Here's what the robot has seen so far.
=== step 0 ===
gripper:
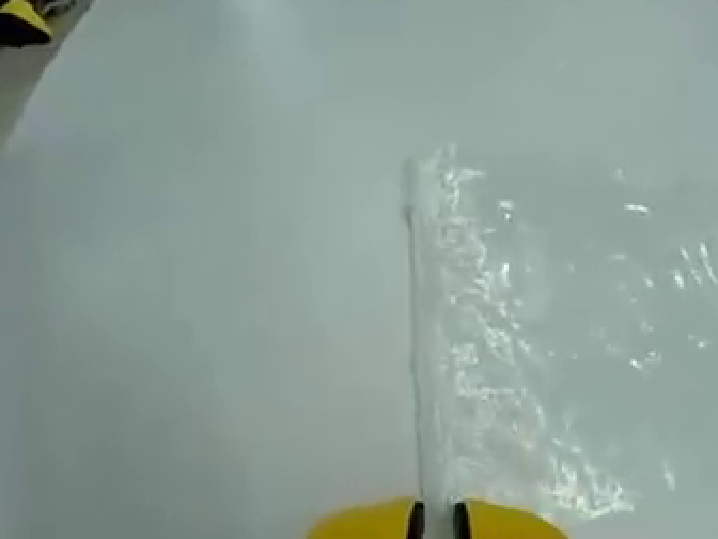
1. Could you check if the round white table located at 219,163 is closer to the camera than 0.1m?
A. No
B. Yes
A
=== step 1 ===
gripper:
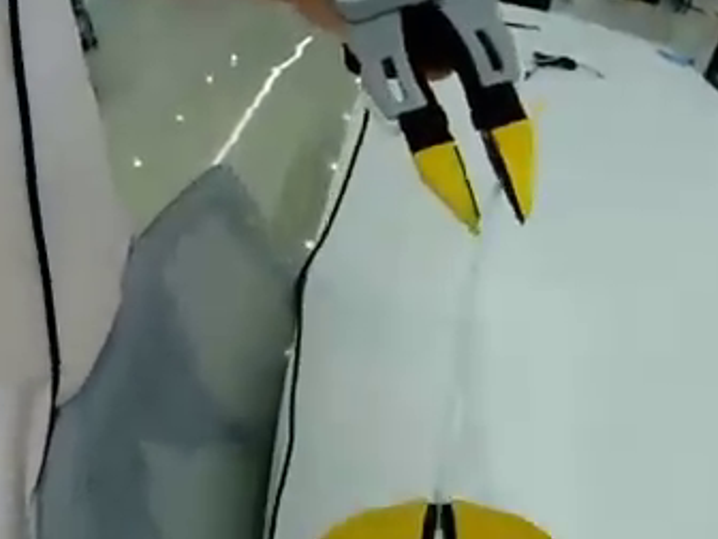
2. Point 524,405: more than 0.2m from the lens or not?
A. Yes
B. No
A
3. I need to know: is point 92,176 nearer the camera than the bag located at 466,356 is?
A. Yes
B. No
A
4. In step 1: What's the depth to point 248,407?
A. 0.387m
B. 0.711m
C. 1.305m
A
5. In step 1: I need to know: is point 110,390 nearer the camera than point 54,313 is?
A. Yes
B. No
B
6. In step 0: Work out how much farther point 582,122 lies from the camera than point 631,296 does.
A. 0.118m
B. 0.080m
B
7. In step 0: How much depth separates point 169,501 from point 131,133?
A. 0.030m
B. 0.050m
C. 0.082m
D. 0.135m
D
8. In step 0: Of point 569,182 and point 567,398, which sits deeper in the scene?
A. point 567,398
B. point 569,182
B
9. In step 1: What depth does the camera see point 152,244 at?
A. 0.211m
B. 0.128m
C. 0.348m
C
